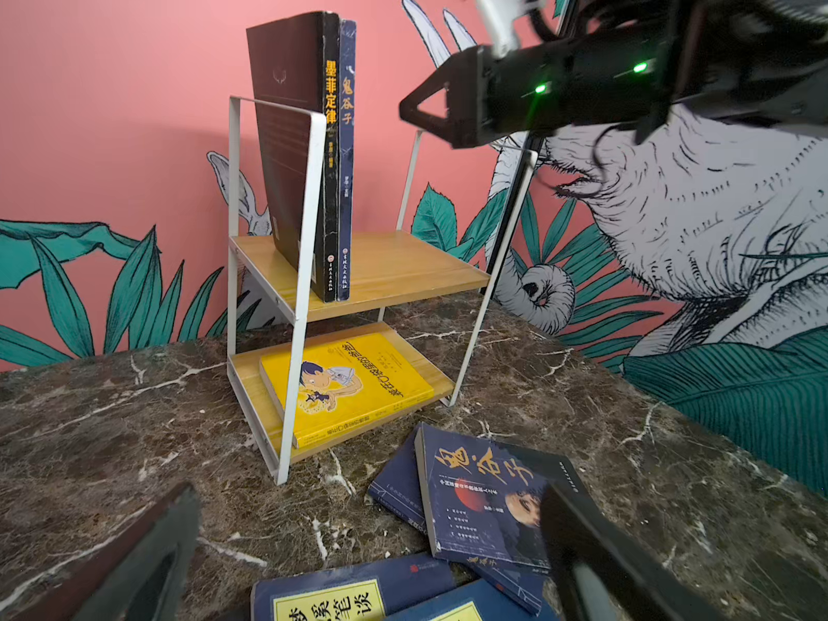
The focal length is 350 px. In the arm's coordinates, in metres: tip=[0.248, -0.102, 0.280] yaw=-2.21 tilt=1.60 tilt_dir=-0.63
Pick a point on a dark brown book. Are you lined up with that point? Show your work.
Dark brown book: pixel (293, 135)
Where the gripper would land if lowered vertically: below the picture
Gap right in the picture ~ -0.068 m
Gap up in the picture ~ 0.254 m
Picture right, in the arm's axes = (cos(yaw), sin(yaw)) = (cos(-2.21), sin(-2.21)) = (-0.597, -0.803)
Picture up, in the arm's axes = (-sin(yaw), cos(yaw)) = (0.803, -0.597)
Move = gap right * picture right + gap up * picture up = -0.068 * (-0.597, -0.803) + 0.254 * (0.803, -0.597) = (0.245, -0.097) m
Goal = tip + move = (0.248, -0.102) + (0.245, -0.097) = (0.493, -0.199) m
Length of the move = sqrt(0.245**2 + (-0.097)**2) = 0.264 m
Lined up (within 0.02 m)? 0.264 >= 0.02, so no
